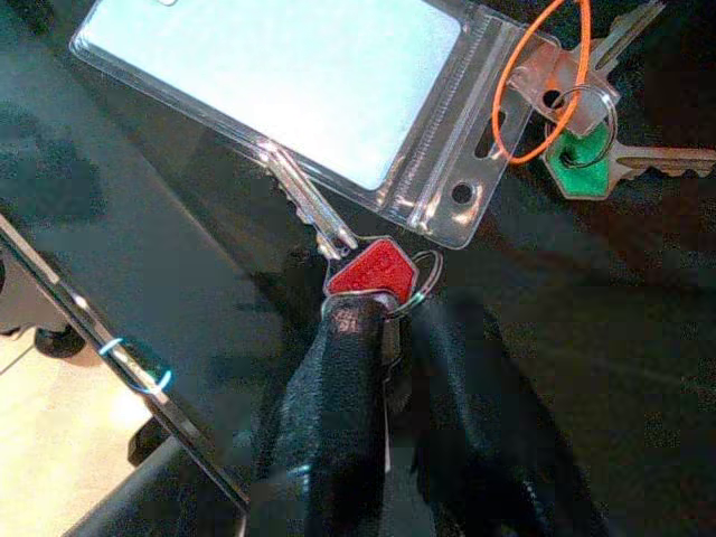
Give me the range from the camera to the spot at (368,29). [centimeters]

About 11.1 centimeters.

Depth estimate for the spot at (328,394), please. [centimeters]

6.3 centimeters.

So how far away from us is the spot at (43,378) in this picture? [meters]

I'd estimate 0.755 meters.

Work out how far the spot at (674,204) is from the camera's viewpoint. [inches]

That's 5.0 inches.

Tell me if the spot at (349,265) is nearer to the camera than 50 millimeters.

no

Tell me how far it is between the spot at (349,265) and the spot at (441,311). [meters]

roughly 0.032 meters

